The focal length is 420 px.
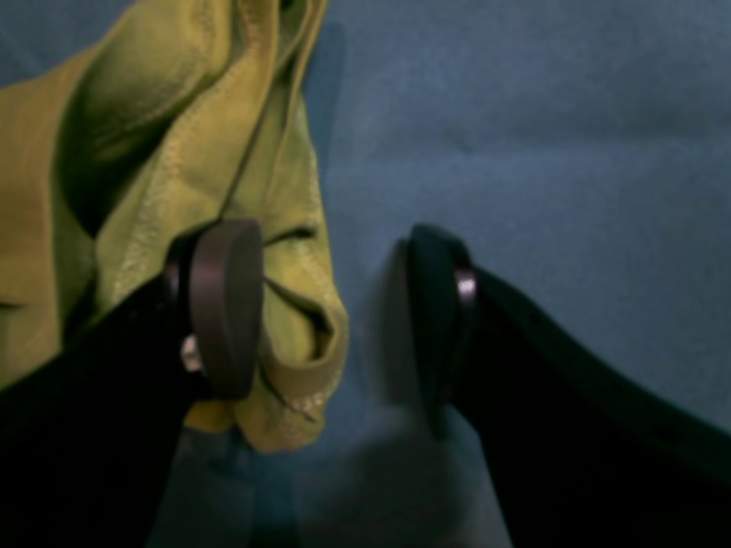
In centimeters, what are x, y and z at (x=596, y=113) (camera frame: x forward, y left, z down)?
(10.6, -5.5, -3.9)

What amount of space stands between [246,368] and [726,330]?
107 mm

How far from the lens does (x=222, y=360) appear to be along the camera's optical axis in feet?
0.261

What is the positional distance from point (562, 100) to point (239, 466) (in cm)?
14.8

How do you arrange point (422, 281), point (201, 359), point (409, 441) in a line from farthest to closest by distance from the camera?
point (409, 441), point (422, 281), point (201, 359)

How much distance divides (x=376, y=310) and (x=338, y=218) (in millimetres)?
30

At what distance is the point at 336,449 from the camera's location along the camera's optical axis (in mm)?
131

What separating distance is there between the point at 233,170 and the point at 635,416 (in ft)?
0.314

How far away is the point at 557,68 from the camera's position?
0.108 metres

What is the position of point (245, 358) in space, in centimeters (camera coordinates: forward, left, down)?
(8.5, 2.5, 1.8)

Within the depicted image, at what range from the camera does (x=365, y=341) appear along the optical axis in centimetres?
12.7

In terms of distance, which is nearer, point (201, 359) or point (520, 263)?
point (201, 359)

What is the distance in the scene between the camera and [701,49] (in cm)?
9.9

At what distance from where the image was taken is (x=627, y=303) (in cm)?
10.6

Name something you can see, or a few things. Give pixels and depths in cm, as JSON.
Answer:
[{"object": "bare table", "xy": [566, 137], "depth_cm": 10.8}]

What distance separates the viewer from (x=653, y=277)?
4.09 inches

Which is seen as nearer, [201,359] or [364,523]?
[201,359]

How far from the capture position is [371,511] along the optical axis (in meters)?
0.128
